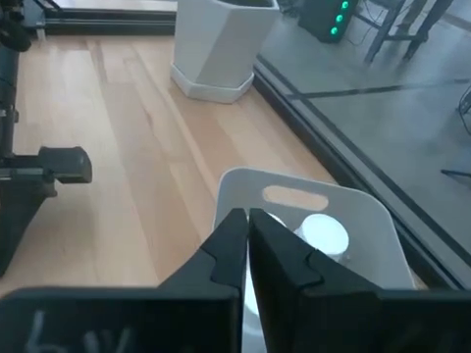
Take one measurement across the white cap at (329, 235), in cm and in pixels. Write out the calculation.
Physical span ≈ 3.7 cm
Endpoints: (304, 220), (348, 247)
Apparent span = sqrt((348 - 304)^2 + (247 - 220)^2) = 52 px
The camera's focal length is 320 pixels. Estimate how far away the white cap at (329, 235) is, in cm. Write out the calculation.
Depth = focal length * physical span / apparent span = 320 * 3.7 / 52 = 22.8 cm
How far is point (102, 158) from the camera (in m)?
0.355
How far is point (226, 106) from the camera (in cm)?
47.4
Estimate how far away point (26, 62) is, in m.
0.467
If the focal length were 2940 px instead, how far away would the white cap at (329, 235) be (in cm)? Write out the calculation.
Depth = focal length * physical span / apparent span = 2940 * 3.7 / 52 = 209.2 cm
